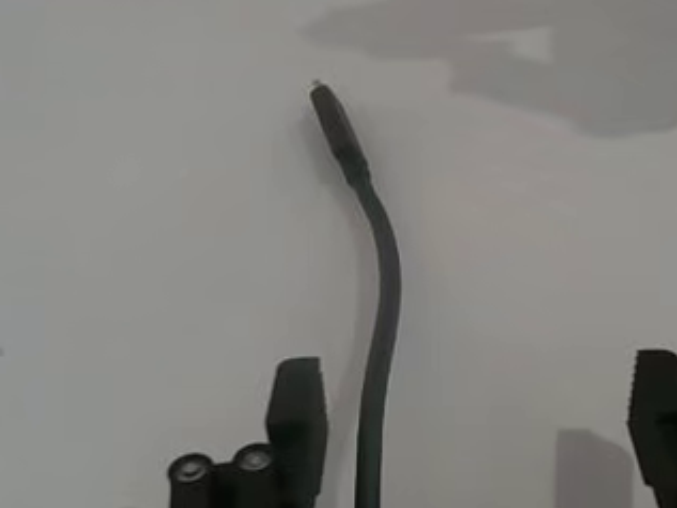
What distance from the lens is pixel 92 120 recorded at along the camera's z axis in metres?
0.28

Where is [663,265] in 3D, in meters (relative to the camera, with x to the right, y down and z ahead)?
(0.082, 0.003, 0.205)

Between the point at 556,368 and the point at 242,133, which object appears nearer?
the point at 556,368

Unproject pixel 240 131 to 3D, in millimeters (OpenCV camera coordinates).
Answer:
(-29, -37, 268)

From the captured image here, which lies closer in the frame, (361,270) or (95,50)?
(361,270)

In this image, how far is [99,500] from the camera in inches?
7.55

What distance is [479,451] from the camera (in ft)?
0.60

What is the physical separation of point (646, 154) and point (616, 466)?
0.323 feet

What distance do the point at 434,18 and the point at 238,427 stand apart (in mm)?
161

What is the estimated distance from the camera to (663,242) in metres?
0.21

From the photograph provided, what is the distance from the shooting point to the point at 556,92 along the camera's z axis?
0.26m

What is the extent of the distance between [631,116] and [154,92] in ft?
0.49

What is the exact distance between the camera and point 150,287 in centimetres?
23.2

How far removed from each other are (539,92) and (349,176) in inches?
2.58

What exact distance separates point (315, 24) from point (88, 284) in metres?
0.12

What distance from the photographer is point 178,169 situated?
0.26 m

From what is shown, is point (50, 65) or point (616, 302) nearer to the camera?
point (616, 302)

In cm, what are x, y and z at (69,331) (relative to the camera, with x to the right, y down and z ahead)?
(-6.9, 2.1, 22.6)

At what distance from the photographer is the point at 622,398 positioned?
0.599ft

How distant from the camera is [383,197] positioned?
240 mm

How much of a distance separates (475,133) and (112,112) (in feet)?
0.38
